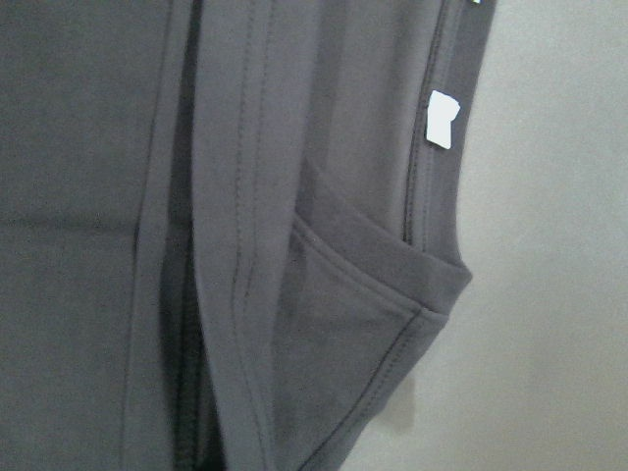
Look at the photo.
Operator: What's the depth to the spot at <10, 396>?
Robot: 125 mm.
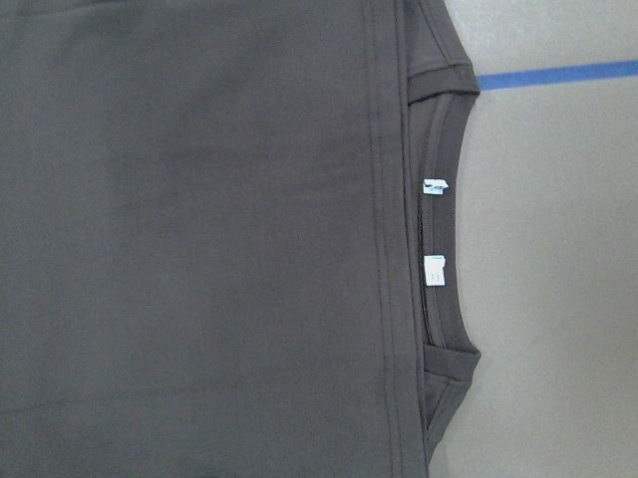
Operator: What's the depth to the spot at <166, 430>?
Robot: 313 mm.
